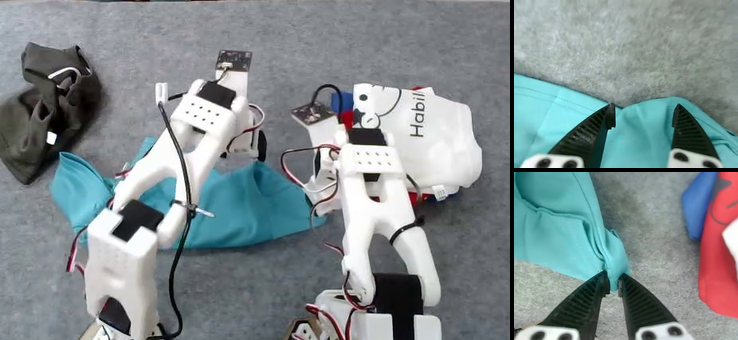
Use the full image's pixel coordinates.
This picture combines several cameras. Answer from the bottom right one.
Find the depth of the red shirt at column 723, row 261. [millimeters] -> 117 millimeters
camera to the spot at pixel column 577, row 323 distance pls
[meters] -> 0.084 meters
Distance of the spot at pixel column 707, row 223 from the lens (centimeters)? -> 10.8 centimeters
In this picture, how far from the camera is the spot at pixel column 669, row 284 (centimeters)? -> 17.2 centimeters
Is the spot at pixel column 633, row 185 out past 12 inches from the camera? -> No
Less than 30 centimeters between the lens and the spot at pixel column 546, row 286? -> Yes
